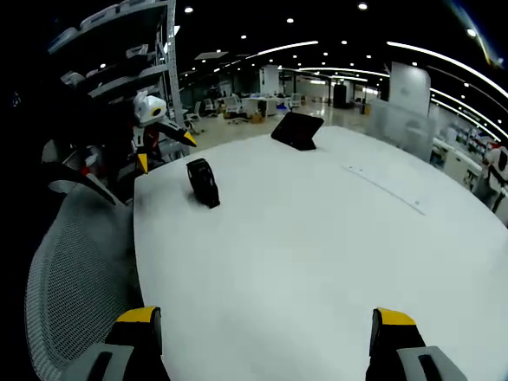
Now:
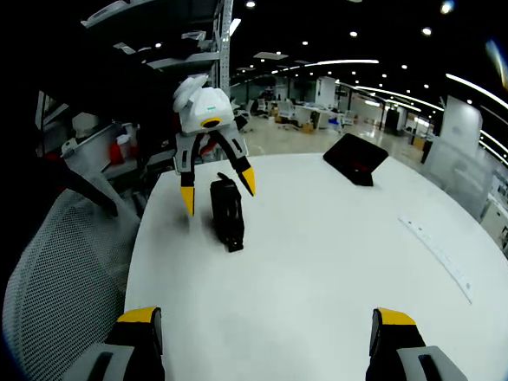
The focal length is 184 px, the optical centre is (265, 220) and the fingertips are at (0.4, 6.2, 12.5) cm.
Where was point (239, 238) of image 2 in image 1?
[216, 197]
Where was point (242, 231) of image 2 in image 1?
[217, 193]
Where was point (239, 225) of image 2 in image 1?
[214, 189]
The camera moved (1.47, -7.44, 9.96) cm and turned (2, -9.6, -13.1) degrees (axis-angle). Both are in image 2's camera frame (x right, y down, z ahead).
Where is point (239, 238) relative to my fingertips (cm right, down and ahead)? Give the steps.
Same point in image 1: (216, 197)
Lens distortion: small
With the camera's turn undone = (216, 197) rotated by (-2, 9.6, 13.1) degrees = (253, 197)
Disparity in y = 197 - 238 = -41 px
Pixels from centre = 197 - 220 = -23 px
Depth = (focal length · move down - pixels from centre · move ahead) / disparity = (184 · (-7.44) - (-23) · 9.96) / (-41) = (-1368.96 - (-229.08)) / (-41) = -1139.88 / (-41) = 27.8 cm
Right of the camera = (x - centre x) · depth / focal length = (239 - 265) · 27.8 / 184 = -3.9 cm
Down from the camera = (y - centre y) · depth / focal length = (238 - 220) · 27.8 / 184 = 2.7 cm
Offset = (right, down, depth) - fingertips = (-3.9, 2.7, 27.8) - (0.4, 6.2, 12.5) = (-4.3, -3.5, 15.3) cm
Between the fingers? no
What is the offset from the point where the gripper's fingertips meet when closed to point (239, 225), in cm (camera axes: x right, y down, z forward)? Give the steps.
Same point in image 1: (214, 189)
Lens distortion: too large to triangulate
Depth by eye ≈ 28.2 cm
Right of the camera = (x - centre x) · depth / focal length = (239 - 265) · 28.2 / 184 = -4.0 cm
Down from the camera = (y - centre y) · depth / focal length = (225 - 220) · 28.2 / 184 = 0.8 cm
Offset = (right, down, depth) - fingertips = (-4.0, 0.8, 28.2) - (0.4, 6.2, 12.5) = (-4.4, -5.4, 15.7) cm
Between the fingers? no
